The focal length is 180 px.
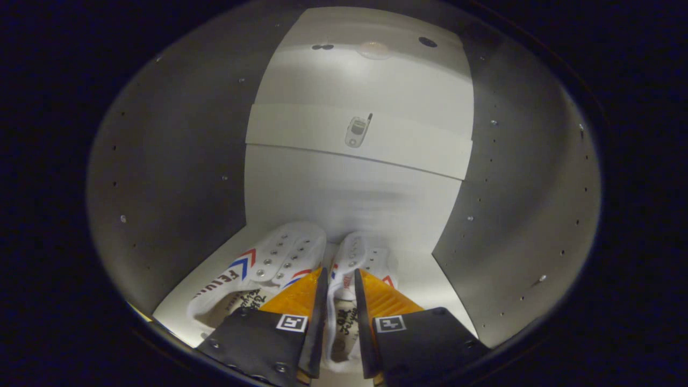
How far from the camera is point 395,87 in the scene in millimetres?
186

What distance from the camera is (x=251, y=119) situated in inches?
7.91

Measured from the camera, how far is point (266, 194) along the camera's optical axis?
0.800 feet

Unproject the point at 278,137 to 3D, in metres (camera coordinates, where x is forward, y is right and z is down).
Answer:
(0.213, -0.095, -0.098)

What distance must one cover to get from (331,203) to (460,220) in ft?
0.61

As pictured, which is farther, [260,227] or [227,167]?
[260,227]

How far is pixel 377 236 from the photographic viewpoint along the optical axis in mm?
259

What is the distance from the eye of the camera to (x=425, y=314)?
6.4cm

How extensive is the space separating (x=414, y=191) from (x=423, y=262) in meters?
0.13

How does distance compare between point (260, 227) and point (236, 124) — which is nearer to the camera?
point (236, 124)

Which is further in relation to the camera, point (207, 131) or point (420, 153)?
point (420, 153)

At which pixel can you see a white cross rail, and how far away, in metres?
(376, 142), 0.212 metres

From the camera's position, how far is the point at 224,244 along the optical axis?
0.647 feet

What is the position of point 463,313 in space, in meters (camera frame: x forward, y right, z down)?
(0.136, 0.141, 0.159)

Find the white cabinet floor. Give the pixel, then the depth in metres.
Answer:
[215,269], 0.151 metres

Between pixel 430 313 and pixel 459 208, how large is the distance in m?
0.20

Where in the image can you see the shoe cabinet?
(178, 177)

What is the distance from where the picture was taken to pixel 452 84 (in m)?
0.17

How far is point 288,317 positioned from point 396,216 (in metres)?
0.21

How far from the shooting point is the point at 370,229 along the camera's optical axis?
25.7cm
